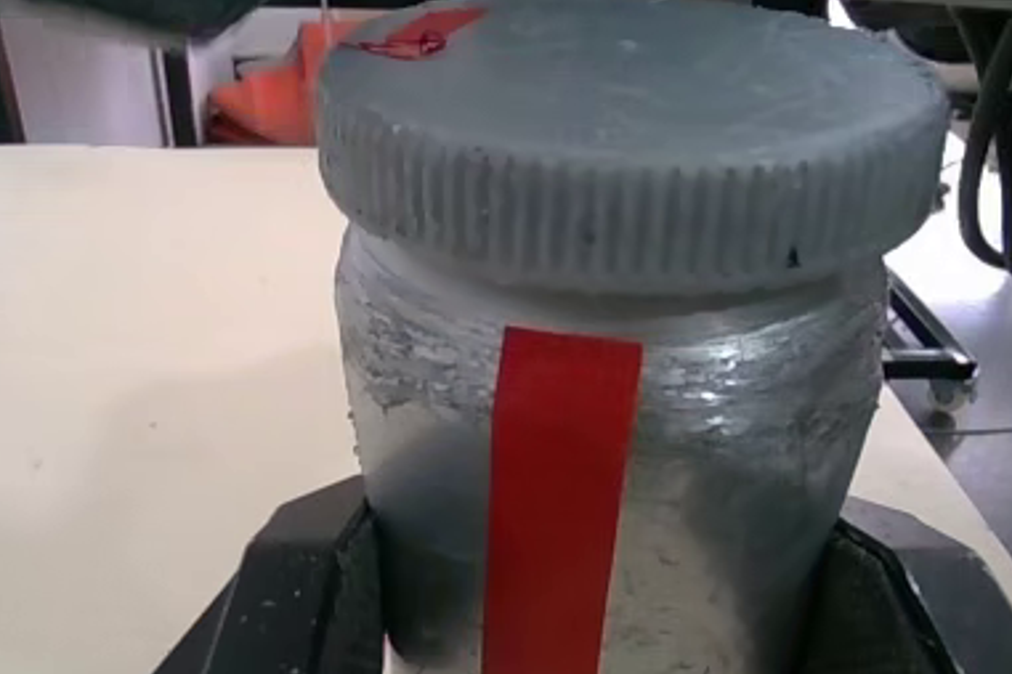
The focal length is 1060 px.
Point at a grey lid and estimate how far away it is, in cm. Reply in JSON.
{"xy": [590, 139], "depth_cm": 6.3}
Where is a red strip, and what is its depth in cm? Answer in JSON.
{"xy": [567, 388], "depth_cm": 6.9}
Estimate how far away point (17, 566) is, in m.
0.32
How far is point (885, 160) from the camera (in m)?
0.07
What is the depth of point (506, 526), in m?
0.07
